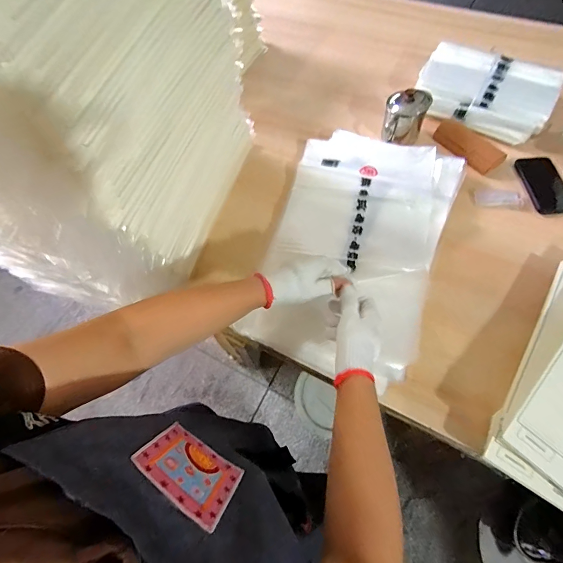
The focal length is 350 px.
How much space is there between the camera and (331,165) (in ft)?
2.52

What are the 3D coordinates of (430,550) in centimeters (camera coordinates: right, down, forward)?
(46.5, 83.9, 109.7)

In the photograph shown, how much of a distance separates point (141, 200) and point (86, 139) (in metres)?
0.12

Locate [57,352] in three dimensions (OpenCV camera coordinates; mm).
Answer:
(-206, 65, 327)

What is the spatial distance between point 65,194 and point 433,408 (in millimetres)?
569

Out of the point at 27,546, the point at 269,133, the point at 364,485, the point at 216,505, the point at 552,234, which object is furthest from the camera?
the point at 269,133

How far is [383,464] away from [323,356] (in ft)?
0.75

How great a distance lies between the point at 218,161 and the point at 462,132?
21.24 inches

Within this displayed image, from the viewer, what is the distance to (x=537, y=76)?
780 millimetres

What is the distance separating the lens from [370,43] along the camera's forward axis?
0.98 metres

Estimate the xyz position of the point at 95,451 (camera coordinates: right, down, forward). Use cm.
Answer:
(-13.2, 12.1, 25.3)

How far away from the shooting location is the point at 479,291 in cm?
63.3

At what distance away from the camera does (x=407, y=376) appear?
22.32 inches

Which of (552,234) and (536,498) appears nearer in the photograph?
(552,234)

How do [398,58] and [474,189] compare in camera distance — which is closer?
[474,189]

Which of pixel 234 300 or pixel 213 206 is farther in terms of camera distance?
pixel 213 206

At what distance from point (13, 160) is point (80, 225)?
0.313 ft

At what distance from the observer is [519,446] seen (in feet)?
1.49

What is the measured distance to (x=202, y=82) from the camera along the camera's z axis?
52.9cm

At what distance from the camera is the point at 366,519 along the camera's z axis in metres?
0.34

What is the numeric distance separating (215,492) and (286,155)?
2.353 ft

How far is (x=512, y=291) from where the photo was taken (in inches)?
24.30

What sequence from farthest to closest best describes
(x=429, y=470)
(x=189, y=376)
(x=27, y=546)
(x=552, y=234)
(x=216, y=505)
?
1. (x=189, y=376)
2. (x=429, y=470)
3. (x=552, y=234)
4. (x=216, y=505)
5. (x=27, y=546)
